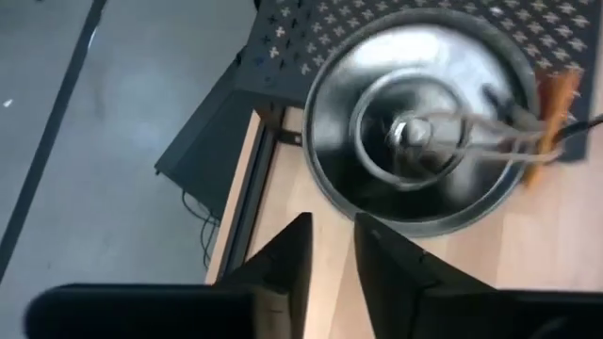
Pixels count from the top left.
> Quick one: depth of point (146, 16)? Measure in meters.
1.391 m
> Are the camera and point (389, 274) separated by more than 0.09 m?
no
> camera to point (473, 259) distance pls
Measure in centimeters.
29.1 cm
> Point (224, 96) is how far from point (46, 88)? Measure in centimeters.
119.0 cm
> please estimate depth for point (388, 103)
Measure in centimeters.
17.8 cm
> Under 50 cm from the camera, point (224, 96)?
no
